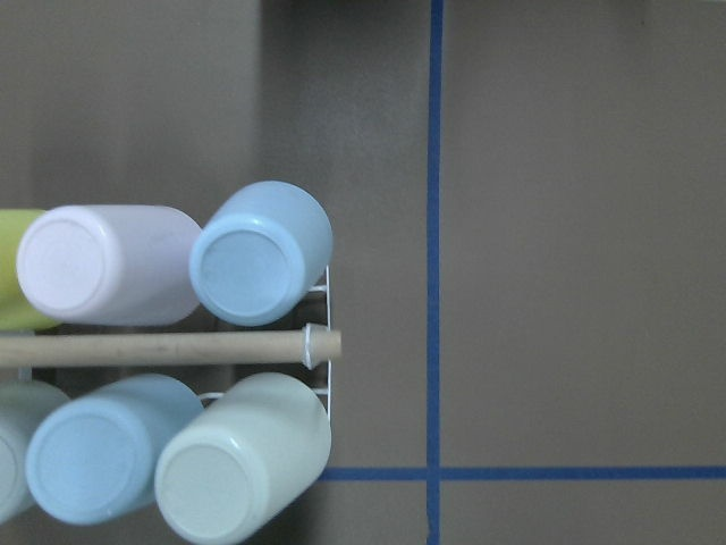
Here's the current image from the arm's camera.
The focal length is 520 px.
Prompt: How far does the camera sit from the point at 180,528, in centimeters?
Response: 24.1 cm

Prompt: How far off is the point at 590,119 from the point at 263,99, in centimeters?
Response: 27.3 cm

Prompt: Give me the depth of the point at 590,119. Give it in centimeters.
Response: 43.9 cm

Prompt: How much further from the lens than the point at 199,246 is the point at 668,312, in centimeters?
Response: 16.9 cm

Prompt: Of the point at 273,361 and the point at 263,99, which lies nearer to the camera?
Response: the point at 273,361

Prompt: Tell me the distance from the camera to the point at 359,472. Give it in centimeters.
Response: 39.7 cm

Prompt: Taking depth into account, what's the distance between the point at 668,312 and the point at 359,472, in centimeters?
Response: 27.7 cm

